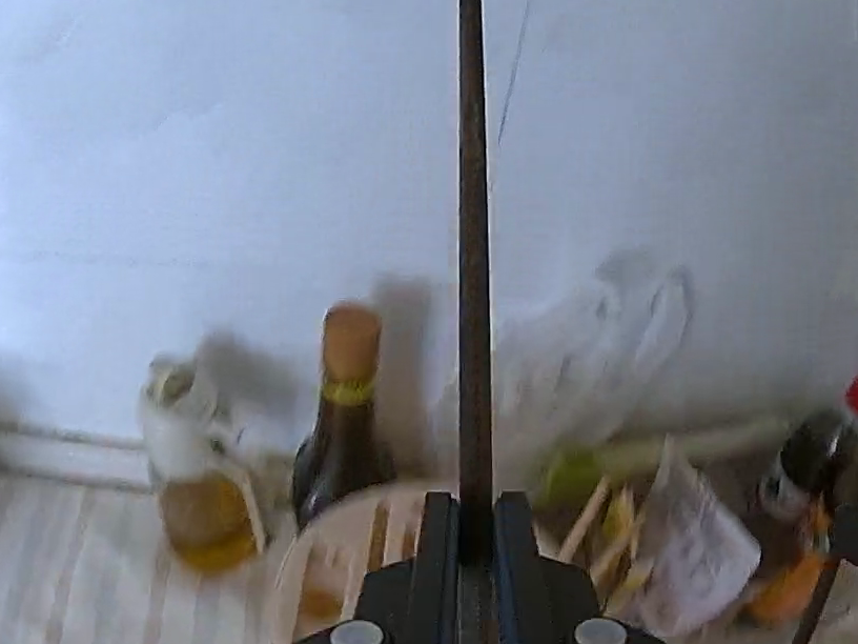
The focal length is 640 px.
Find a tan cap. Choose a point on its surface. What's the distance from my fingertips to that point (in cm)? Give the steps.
Where the fingertips would meet: pixel (469, 508), depth ≈ 13.1 cm
Tan cap: pixel (350, 326), depth ≈ 33.6 cm
Forward = object depth - fingertip depth = 33.6 - 13.1 = 20.5 cm
Right of the fingertips ≈ -6.3 cm
Down from the fingertips ≈ -4.2 cm
Distance = √(forward² + right² + down²) = √(20.5² + (-6.3)² + (-4.2)²) = 21.9 cm
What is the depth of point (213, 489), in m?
0.392
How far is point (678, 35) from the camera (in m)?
0.286
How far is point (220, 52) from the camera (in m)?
0.276
